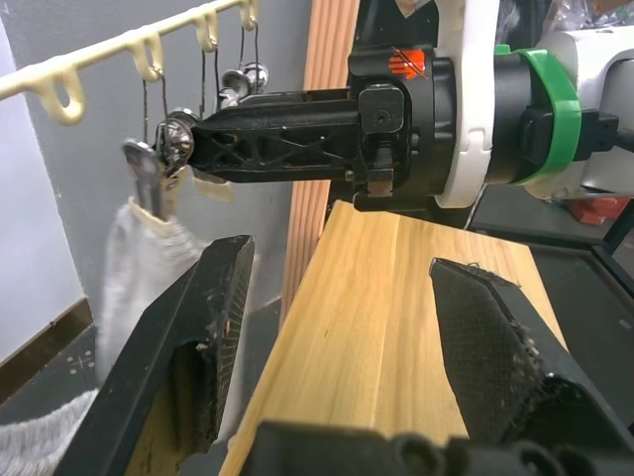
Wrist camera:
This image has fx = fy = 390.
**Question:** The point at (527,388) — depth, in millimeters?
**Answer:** 62mm.

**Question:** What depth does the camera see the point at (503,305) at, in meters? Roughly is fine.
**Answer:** About 0.07m from the camera.

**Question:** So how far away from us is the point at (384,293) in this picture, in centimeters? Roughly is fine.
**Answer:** That's 41cm.

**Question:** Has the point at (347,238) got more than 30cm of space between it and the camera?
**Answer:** Yes

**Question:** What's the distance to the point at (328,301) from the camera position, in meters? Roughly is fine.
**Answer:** That's 0.40m.

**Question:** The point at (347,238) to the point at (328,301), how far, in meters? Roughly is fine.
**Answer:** Best guess: 0.12m.

